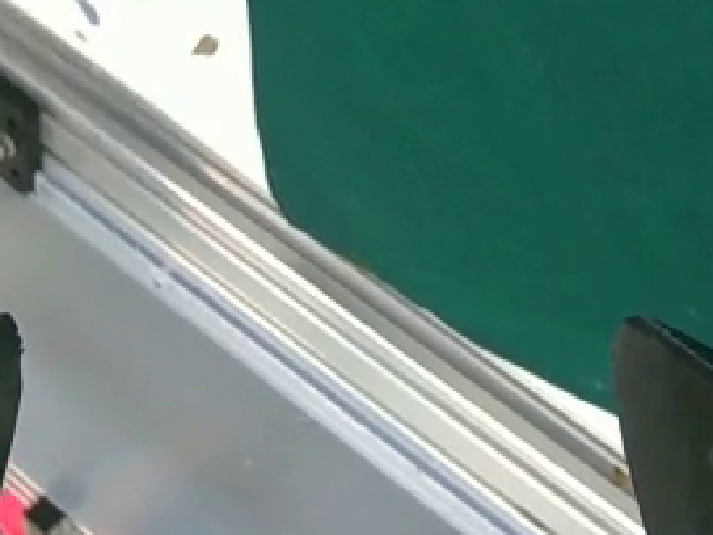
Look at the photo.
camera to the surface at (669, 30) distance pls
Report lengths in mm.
about 263 mm

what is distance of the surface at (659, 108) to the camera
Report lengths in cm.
about 28.1 cm

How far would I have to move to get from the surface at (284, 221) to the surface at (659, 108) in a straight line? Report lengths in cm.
about 18.7 cm

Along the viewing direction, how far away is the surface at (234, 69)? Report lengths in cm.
about 38.3 cm

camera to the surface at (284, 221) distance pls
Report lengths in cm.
about 42.8 cm

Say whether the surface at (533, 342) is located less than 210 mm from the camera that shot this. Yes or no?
no

